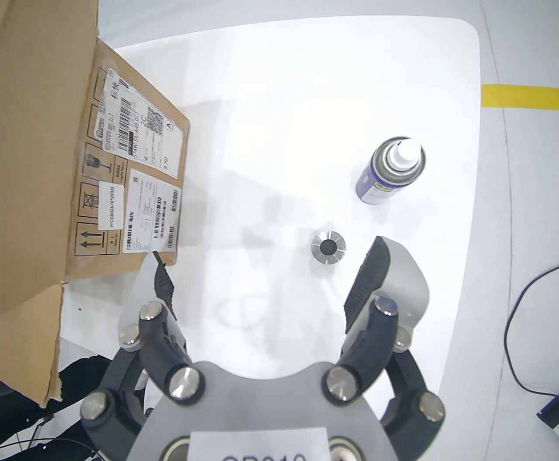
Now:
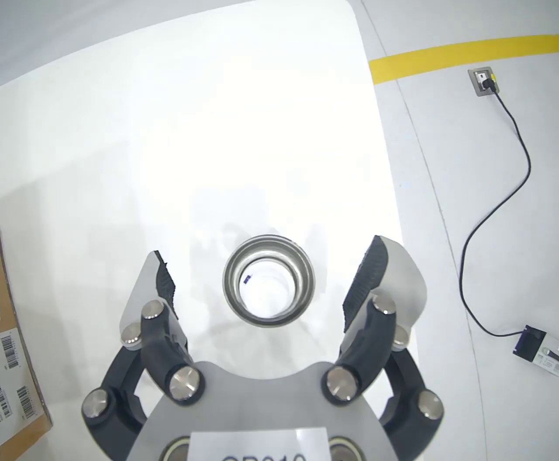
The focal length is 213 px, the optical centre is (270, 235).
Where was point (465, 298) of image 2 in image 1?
[507, 341]
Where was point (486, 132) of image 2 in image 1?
out of view
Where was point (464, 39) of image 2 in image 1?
out of view
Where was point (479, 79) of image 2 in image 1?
out of view
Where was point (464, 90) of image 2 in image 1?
out of view
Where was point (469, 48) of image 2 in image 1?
out of view
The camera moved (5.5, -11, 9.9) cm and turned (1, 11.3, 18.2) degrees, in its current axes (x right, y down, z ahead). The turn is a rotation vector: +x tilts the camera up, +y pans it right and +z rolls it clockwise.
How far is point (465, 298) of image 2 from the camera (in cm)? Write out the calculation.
In image 1: (507, 341)
Lens distortion: too large to triangulate
Depth by eye ≈ 73.0 cm
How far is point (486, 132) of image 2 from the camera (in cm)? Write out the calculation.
In image 1: out of view, so can't triangulate
Depth by eye ≈ 71.8 cm
